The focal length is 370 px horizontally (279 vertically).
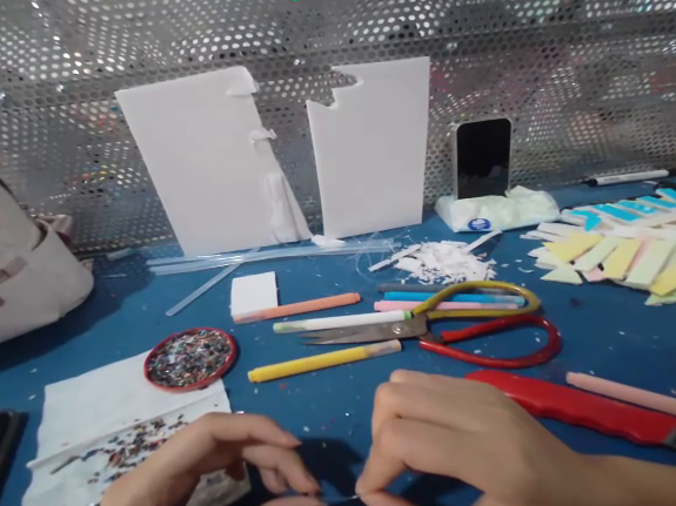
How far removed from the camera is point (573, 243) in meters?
0.39

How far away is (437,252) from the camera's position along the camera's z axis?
1.353ft

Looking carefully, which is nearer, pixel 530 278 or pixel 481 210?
pixel 530 278

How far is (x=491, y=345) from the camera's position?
0.31 metres

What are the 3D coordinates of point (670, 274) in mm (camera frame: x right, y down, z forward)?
(280, 23, 325)

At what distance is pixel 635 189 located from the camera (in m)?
0.54

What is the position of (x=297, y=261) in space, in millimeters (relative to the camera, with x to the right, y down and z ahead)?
(-49, 12, 428)

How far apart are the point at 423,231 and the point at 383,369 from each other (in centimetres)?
25.0

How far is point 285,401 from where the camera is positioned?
275mm

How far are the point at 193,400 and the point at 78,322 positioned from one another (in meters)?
0.20

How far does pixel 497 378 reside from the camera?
0.895 feet

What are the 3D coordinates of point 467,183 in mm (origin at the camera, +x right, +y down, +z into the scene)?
(241, -175, 687)

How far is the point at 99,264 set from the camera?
1.520 feet

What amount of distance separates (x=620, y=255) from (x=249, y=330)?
35.5cm

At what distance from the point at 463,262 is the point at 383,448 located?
0.914 feet

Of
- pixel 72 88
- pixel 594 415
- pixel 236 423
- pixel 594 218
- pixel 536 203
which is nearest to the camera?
pixel 236 423

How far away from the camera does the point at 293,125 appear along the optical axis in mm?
426

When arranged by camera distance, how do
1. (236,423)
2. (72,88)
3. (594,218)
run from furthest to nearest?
(594,218) > (72,88) > (236,423)

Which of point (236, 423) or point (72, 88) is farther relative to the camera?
point (72, 88)

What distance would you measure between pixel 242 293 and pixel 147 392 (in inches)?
5.47

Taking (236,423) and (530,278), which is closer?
(236,423)

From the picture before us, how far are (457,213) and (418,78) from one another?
20.9 cm

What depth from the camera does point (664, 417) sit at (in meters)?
0.24
